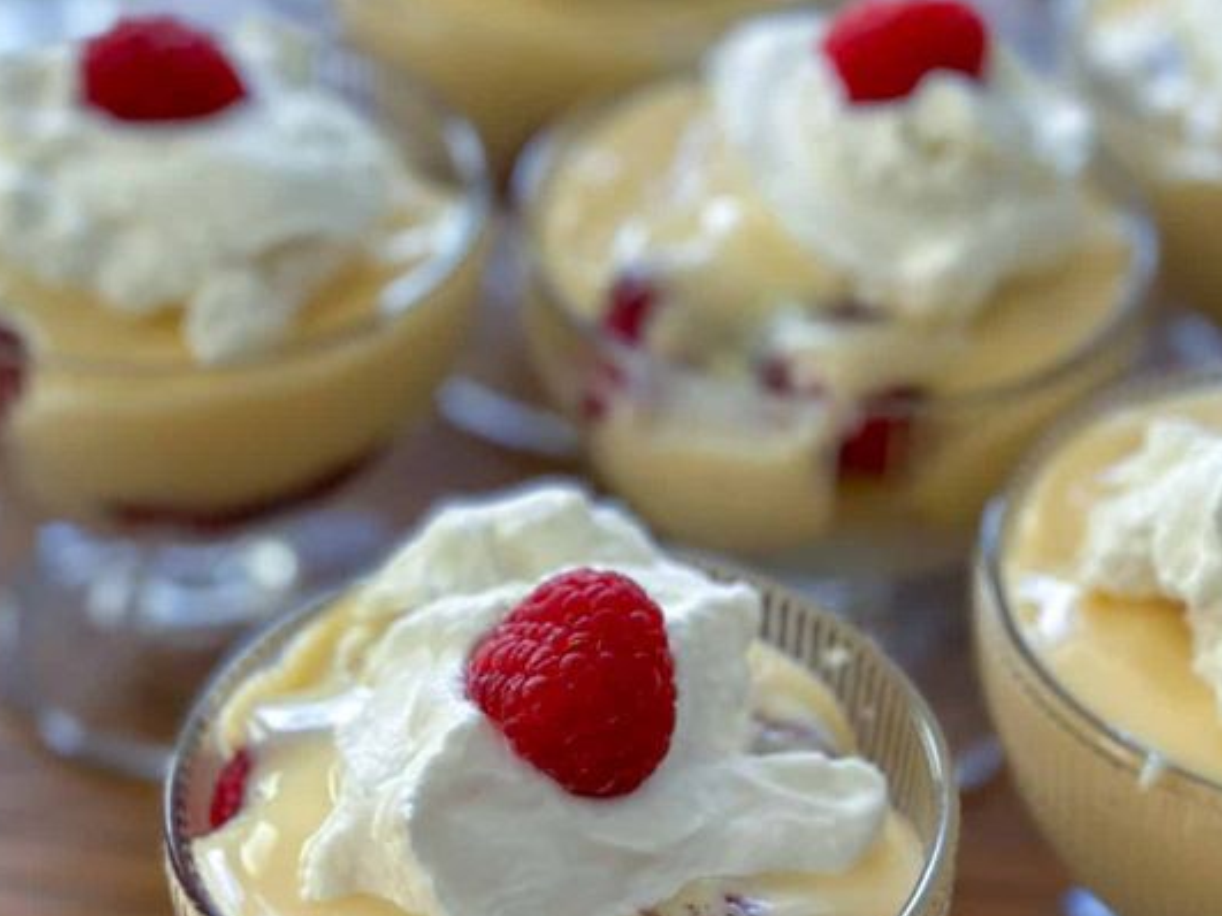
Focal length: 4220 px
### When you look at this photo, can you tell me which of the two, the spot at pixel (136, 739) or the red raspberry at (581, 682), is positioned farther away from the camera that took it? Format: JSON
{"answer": "spot at pixel (136, 739)"}

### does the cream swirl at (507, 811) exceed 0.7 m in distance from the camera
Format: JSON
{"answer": false}

